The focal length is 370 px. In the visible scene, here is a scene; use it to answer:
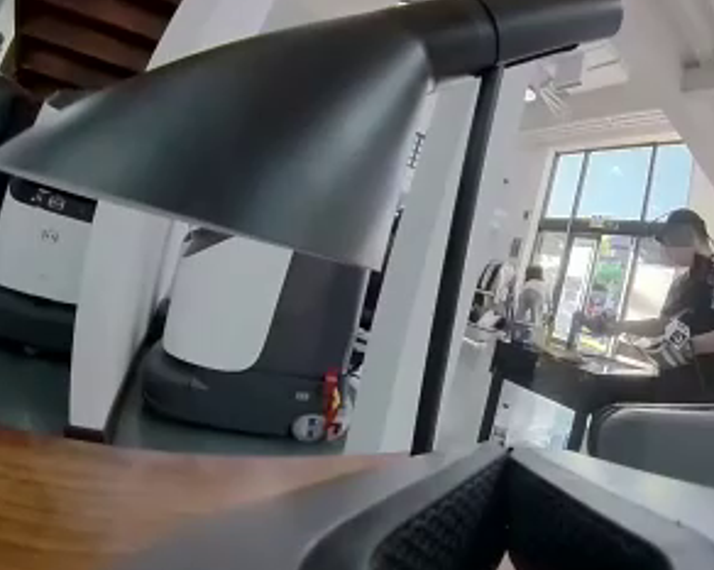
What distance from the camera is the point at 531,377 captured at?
1276 mm

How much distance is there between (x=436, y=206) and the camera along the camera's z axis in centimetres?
105.0

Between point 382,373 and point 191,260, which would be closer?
point 382,373

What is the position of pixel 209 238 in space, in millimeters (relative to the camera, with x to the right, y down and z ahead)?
(-511, -153, 1331)

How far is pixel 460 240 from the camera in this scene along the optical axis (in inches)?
6.77

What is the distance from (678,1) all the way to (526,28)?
2409 millimetres

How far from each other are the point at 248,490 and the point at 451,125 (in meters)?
1.063

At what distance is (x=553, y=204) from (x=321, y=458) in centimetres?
681.0

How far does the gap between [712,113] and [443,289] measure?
3.358 metres

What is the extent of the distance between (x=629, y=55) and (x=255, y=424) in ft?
8.724

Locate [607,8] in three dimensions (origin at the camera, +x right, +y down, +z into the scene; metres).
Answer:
(0.142, -0.181, 0.161)

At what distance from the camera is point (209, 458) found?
1.654 ft

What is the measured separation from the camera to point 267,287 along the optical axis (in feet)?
4.472

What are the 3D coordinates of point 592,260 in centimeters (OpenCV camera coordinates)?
(426.9, -44.5, 583.2)

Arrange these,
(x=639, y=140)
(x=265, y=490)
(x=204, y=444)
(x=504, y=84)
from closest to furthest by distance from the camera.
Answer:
(x=265, y=490), (x=504, y=84), (x=204, y=444), (x=639, y=140)

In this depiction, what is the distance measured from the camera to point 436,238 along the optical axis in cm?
104.5

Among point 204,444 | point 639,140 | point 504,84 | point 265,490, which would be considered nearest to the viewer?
point 265,490

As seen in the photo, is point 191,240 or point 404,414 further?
point 191,240

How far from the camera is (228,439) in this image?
1.353m

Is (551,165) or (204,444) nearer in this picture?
(204,444)

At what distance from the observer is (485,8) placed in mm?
150

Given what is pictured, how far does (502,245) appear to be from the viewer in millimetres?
6064

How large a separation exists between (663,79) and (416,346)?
92.65 inches
